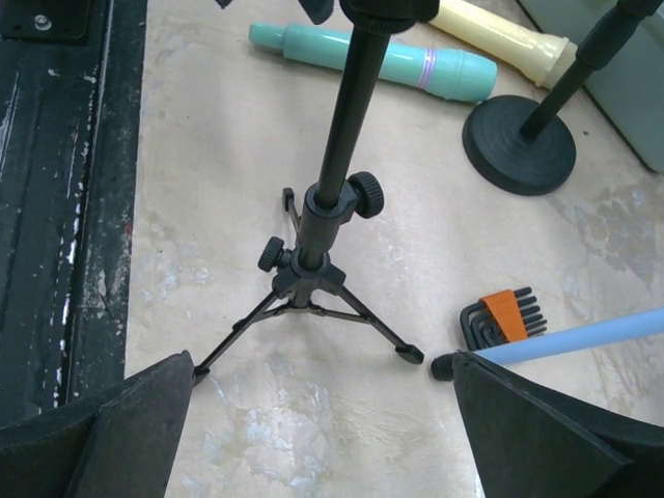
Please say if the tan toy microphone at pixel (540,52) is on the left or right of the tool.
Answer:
right
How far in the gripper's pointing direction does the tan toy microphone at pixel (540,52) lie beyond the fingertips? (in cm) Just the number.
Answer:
37.7
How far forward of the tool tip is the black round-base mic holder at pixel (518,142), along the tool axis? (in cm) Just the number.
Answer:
29.0
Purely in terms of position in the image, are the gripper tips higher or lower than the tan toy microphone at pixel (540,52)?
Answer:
Lower
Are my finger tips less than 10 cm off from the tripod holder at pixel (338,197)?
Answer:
Yes
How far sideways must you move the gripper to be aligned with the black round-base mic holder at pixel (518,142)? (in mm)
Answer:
180 to the right
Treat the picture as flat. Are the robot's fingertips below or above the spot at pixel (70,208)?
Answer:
Below
